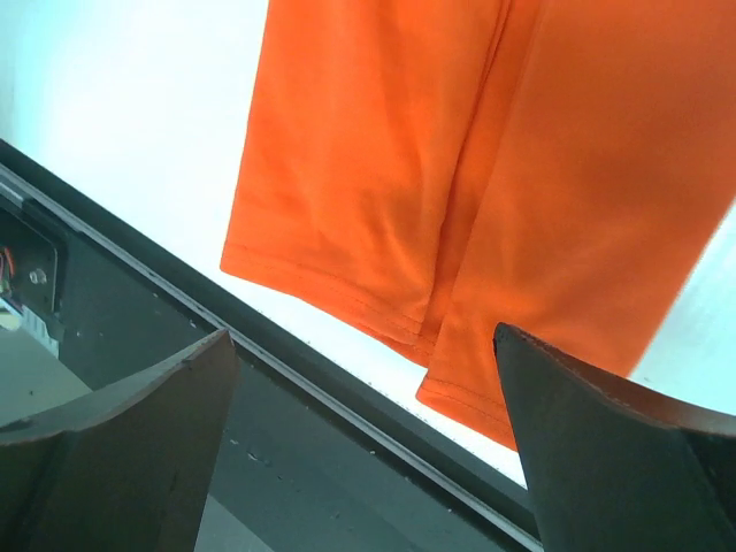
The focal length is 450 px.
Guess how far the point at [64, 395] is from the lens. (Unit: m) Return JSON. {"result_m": 0.412}
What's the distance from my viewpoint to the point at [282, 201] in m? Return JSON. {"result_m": 0.238}
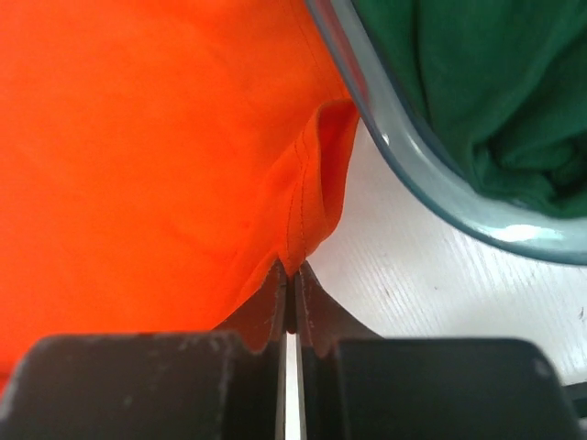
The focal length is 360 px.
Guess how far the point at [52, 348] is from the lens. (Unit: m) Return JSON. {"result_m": 0.034}
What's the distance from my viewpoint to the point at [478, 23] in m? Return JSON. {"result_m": 0.106}
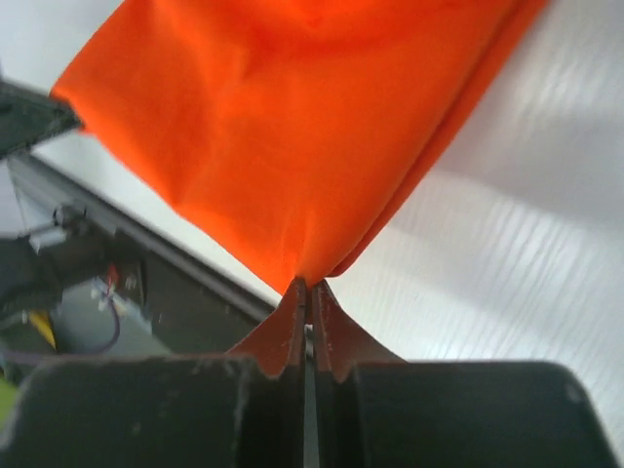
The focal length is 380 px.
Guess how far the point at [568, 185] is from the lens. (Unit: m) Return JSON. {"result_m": 0.170}
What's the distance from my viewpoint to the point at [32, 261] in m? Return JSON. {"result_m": 0.414}
